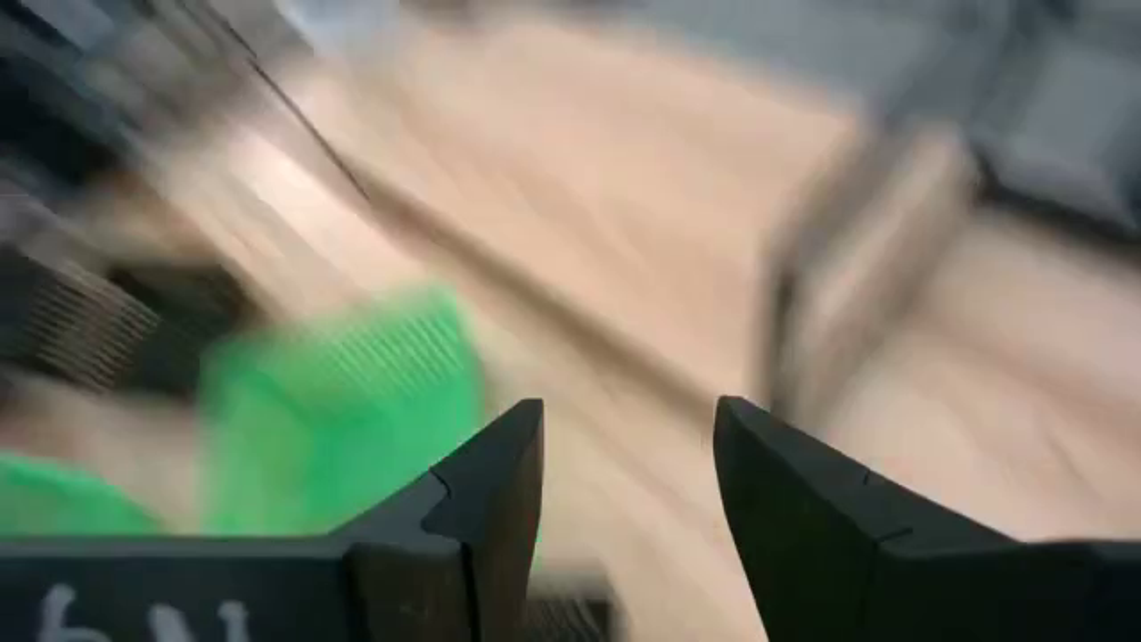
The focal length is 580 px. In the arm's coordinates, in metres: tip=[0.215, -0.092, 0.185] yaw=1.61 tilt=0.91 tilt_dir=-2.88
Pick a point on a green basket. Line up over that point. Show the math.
Green basket: at (343, 400)
Going straight down, the gripper lands at: (706, 564)
Error right in the picture: about -0.211 m
Error up in the picture: about 0.099 m
Picture right, in the arm's axes = (cos(yaw), sin(yaw)) = (cos(1.61), sin(1.61)) = (-0.039, 0.999)
Picture up, in the arm's axes = (-sin(yaw), cos(yaw)) = (-0.999, -0.039)
Move = error right * picture right + error up * picture up = -0.211 * (-0.039, 0.999) + 0.099 * (-0.999, -0.039) = (-0.091, -0.215) m
Target = tip + move = (0.215, -0.092) + (-0.091, -0.215) = (0.124, -0.307) m
Length of the move = sqrt((-0.091)^2 + (-0.215)^2) = 0.233 m
Lined up before moving (within 0.02 m)? 0.233 >= 0.02, so no
